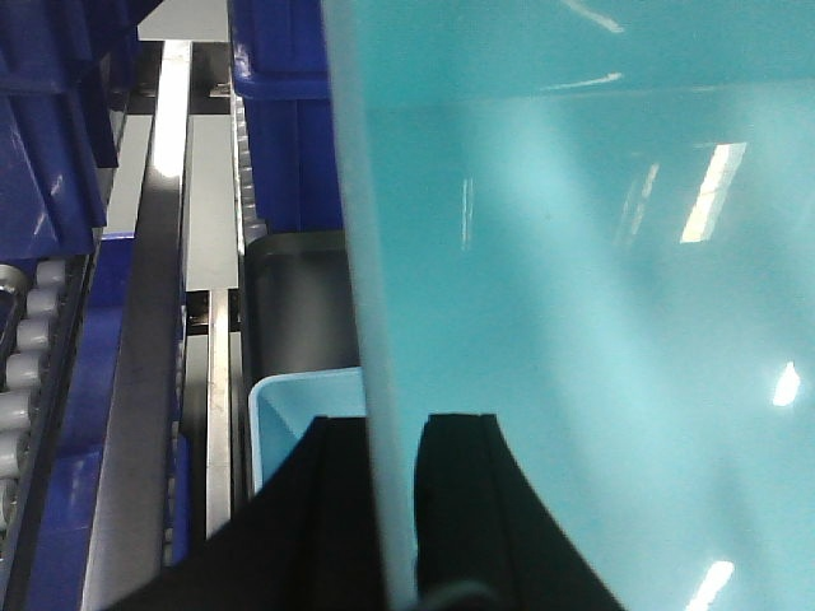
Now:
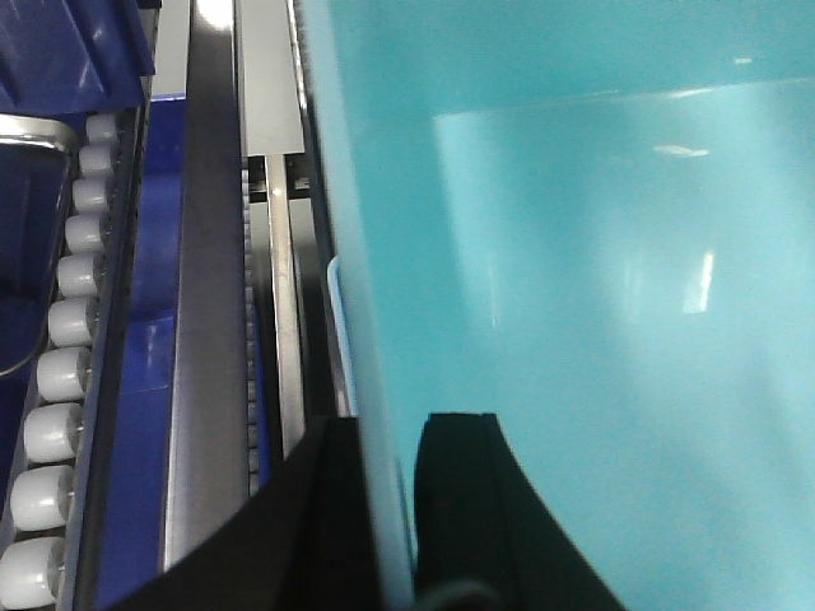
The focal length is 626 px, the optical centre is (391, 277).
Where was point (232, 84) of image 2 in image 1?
[177, 229]
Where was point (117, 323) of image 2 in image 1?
[46, 457]
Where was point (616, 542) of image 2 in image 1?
out of view
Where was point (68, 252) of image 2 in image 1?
[5, 388]
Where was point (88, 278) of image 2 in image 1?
[22, 412]
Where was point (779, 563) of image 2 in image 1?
out of view
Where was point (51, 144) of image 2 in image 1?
[1, 286]
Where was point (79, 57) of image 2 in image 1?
[37, 209]
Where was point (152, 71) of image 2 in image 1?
[103, 223]
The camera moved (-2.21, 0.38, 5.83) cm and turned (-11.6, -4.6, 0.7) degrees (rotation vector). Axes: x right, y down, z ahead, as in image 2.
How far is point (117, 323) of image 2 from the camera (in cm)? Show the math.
Same point in image 1: (46, 457)
Lens distortion: small
Corrected for the turn = (46, 457) rotated by (11.6, 4.6, -0.7) degrees = (121, 325)
Shift in x = 121 − 117 = 4 px, too small to triangulate
Depth by eye ≈ 41.7 cm
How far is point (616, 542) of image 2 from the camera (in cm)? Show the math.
Same point in image 1: out of view, so can't triangulate
Depth by eye ≈ 19.9 cm
